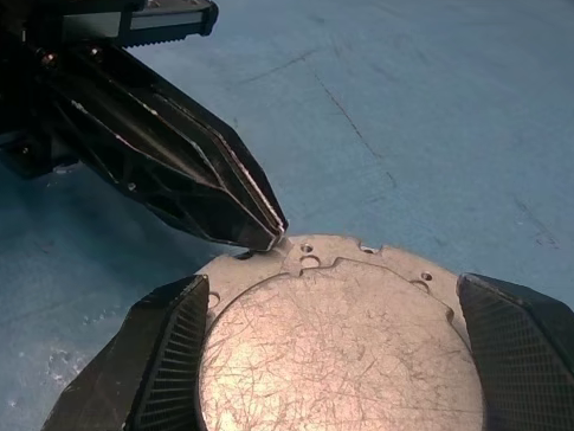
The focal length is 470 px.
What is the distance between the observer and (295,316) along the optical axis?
0.100m

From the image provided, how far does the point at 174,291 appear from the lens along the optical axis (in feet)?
0.298

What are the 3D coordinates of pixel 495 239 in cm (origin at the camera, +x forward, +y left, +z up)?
(18.0, -8.0, -0.9)

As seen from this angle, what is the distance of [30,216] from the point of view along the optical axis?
0.525ft

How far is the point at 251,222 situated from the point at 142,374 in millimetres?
54

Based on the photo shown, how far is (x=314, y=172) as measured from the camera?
0.194 metres

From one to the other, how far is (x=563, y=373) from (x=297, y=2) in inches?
11.43

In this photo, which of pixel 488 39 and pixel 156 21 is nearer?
pixel 156 21

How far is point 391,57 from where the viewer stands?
271 mm

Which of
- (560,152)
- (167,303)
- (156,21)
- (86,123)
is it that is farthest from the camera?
(560,152)

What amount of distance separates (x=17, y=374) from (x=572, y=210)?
8.36 inches

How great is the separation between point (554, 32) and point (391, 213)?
23.8 centimetres

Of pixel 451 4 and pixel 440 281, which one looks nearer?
pixel 440 281

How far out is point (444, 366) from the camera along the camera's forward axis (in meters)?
0.093

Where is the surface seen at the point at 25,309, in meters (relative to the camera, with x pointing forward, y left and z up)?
(0.136, 0.077, -0.028)

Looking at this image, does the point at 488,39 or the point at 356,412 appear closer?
the point at 356,412

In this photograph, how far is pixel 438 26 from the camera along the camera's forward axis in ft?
1.015

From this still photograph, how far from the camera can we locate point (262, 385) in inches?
3.44

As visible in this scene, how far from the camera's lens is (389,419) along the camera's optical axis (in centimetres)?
8.4

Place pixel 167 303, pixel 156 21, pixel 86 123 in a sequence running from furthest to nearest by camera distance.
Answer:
pixel 156 21 → pixel 86 123 → pixel 167 303

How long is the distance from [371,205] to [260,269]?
8.5 cm

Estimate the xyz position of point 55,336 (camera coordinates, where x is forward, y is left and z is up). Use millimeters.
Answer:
(131, 66, -35)
